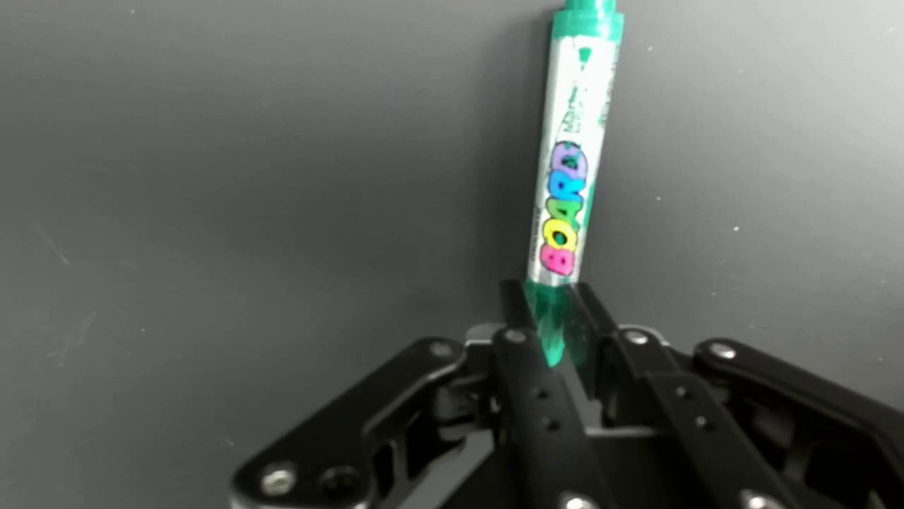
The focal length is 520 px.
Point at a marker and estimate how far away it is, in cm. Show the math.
Location: (588, 23)
Endpoints: (538, 176), (595, 184)
Apparent size = sqrt((595 - 538)**2 + (184 - 176)**2) = 58 px
True size ~ 1.7 cm
Distance = focal length * true size / apparent size = 520 * 1.7 / 58 = 15.2 cm
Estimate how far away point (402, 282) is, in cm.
18.9
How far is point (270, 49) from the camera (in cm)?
16.2
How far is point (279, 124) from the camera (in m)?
0.170
